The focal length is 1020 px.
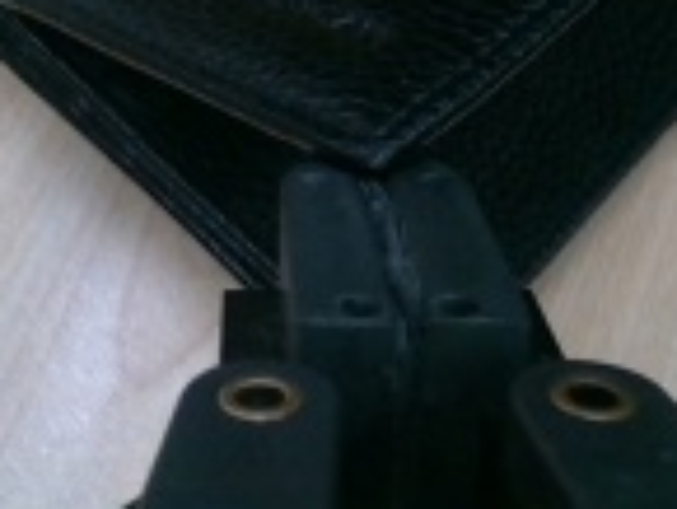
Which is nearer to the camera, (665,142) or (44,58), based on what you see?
(44,58)

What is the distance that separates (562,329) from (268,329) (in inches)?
3.00

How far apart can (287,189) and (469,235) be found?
0.062 ft

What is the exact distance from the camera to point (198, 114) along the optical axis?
0.140 m

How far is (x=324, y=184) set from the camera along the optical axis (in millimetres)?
101

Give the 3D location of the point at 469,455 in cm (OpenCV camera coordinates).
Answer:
(1.0, 1.6, 8.3)

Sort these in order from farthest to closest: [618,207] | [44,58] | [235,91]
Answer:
1. [618,207]
2. [44,58]
3. [235,91]

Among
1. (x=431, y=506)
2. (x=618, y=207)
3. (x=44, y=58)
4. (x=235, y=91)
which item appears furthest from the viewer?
(x=618, y=207)

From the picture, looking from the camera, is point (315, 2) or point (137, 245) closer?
point (315, 2)

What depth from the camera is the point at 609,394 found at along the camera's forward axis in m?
0.076

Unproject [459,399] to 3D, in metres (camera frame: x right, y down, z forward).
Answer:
(0.009, 0.011, 0.082)

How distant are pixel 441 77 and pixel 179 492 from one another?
60 millimetres

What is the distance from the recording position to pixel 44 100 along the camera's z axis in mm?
159

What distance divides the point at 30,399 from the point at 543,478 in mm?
93

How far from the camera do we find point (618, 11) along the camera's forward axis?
166 mm

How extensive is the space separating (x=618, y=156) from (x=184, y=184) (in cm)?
6.7

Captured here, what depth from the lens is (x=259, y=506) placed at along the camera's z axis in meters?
0.064

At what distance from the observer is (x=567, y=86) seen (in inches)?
6.27

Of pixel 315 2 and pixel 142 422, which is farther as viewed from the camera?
pixel 142 422

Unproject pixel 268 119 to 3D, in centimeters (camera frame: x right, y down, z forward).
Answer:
(-0.8, -1.5, 10.8)

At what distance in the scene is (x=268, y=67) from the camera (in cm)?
11.3

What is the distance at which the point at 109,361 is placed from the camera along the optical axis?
0.146 meters

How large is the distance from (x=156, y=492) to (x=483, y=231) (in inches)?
1.59
